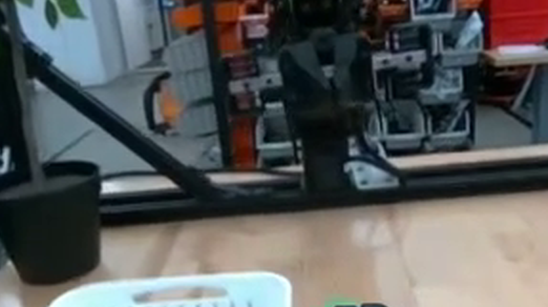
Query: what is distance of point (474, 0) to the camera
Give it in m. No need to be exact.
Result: 2.05 m
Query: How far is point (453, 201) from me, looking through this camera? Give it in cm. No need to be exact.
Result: 67 cm
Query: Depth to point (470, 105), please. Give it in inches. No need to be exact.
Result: 84 in
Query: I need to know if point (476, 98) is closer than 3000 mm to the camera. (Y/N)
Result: Y
